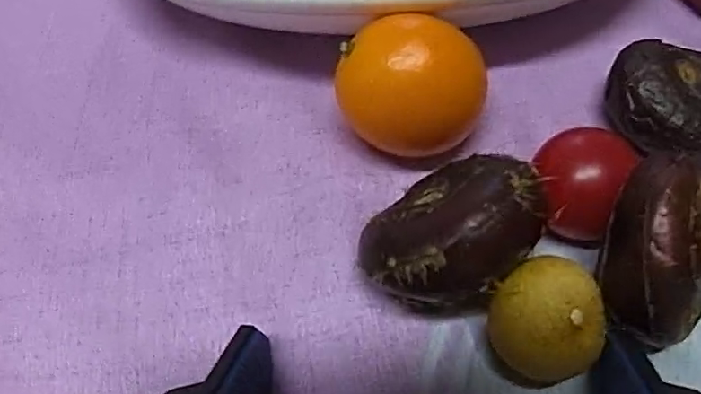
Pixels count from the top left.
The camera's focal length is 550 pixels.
To bring the purple cloth @ (36, 145) over to the yellow-green citrus, does the robot need to move it down or up in the image?
down

Horizontally in the photo, is the path from the purple cloth @ (36, 145) to the yellow-green citrus to the right or to the left?
right

Would the gripper, opening to 0.01m, be wide enough for the yellow-green citrus? (Y/N)
N

